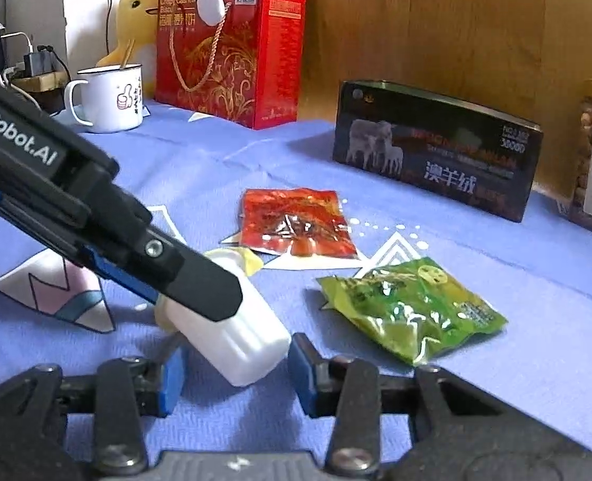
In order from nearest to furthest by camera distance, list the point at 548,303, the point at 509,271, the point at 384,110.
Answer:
the point at 548,303
the point at 509,271
the point at 384,110

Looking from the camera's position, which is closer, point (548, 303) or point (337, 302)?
point (337, 302)

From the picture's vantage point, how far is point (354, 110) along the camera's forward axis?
367 millimetres

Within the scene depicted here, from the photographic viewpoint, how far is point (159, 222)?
0.26 m

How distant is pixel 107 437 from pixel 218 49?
1.664 feet

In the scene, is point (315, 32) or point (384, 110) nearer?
point (384, 110)

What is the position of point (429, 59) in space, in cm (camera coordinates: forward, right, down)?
(45.2, 17.8, -23.1)

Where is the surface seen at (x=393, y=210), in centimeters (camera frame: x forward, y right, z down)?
(29.7, 7.6, -2.3)

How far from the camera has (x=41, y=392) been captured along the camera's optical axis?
0.215ft

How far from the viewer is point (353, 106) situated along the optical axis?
366 mm

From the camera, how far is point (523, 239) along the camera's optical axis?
280mm

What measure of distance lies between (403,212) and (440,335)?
0.14 meters

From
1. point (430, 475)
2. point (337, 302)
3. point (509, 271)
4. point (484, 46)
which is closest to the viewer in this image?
point (430, 475)

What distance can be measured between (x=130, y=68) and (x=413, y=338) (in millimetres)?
468

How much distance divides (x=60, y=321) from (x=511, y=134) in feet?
1.15

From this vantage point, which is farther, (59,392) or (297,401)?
(297,401)

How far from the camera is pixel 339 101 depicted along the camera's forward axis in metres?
0.37

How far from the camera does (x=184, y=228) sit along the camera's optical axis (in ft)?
0.82

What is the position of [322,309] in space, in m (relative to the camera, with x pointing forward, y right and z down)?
(0.192, 0.014, 0.034)

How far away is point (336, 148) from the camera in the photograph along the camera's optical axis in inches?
15.54

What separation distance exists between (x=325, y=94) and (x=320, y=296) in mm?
430

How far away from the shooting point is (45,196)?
7.6 centimetres

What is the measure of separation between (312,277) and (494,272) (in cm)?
12.0
